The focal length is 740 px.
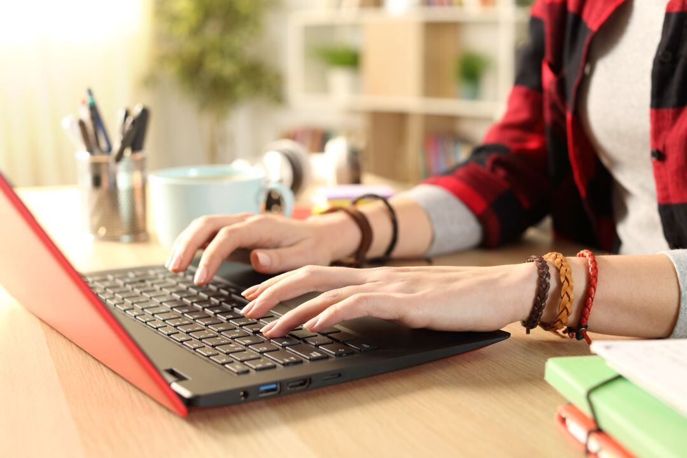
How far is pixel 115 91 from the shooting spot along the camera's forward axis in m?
3.67

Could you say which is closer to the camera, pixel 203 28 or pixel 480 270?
pixel 480 270

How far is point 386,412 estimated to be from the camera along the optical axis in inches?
19.1

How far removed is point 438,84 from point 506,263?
259 centimetres

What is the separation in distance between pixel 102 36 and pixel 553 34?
305 centimetres

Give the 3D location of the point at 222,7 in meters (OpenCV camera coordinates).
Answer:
(-0.59, -1.08, 3.61)

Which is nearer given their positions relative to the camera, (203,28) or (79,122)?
(79,122)

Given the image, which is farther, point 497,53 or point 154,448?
point 497,53

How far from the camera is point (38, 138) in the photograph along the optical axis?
346 cm

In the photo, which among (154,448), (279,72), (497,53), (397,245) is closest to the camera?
(154,448)

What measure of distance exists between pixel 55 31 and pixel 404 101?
1647mm

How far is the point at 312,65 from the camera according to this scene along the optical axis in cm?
389

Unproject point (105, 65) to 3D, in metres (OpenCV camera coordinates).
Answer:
(-1.17, -0.80, 3.61)

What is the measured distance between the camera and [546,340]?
63cm

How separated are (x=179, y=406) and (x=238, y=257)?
353 millimetres

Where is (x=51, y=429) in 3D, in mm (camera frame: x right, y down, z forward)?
(-183, 125, 461)

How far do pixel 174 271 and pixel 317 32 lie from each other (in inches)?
128

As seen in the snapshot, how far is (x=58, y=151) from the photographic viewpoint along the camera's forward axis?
352 cm

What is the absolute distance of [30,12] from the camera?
332cm

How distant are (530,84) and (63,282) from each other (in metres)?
0.77

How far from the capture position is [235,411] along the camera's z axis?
1.59ft

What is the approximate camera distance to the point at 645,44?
860 mm

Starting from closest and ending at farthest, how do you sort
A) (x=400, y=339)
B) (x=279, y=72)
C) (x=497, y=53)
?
(x=400, y=339) → (x=497, y=53) → (x=279, y=72)
